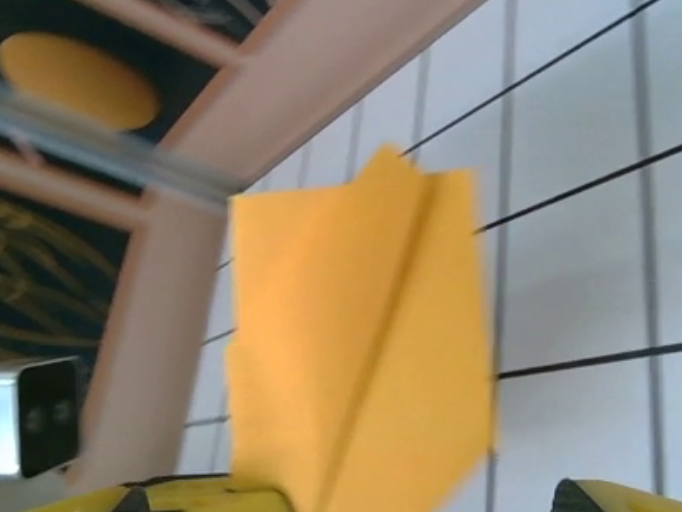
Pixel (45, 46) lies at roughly 0.719 meters from the camera.
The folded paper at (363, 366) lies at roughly 0.236 meters from the camera.
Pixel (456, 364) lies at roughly 0.231 meters from the camera.
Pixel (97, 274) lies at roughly 0.831 meters from the camera.
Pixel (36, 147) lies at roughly 0.828 meters from the camera.
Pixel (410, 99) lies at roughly 0.577 meters from the camera.
